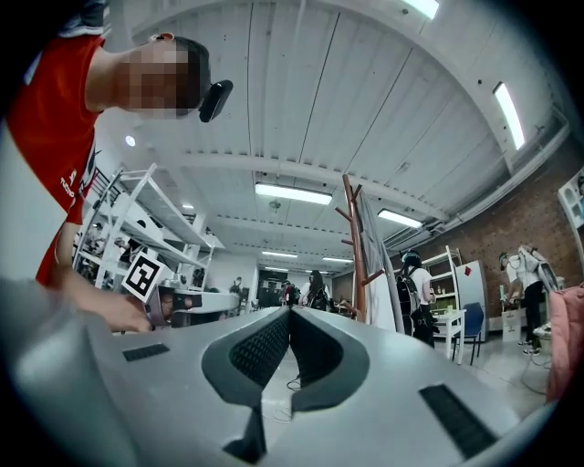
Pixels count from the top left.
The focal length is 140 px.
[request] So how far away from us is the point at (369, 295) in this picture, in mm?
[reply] Its depth is about 457 mm.
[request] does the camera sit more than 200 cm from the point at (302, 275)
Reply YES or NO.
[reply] YES
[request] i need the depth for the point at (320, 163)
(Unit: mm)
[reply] Maybe 1860 mm.
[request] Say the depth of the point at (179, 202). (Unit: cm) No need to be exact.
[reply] I'd estimate 280 cm.
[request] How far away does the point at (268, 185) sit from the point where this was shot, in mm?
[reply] Roughly 1857 mm from the viewpoint.
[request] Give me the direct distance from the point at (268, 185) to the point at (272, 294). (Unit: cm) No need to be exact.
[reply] Around 366 cm, point to point.
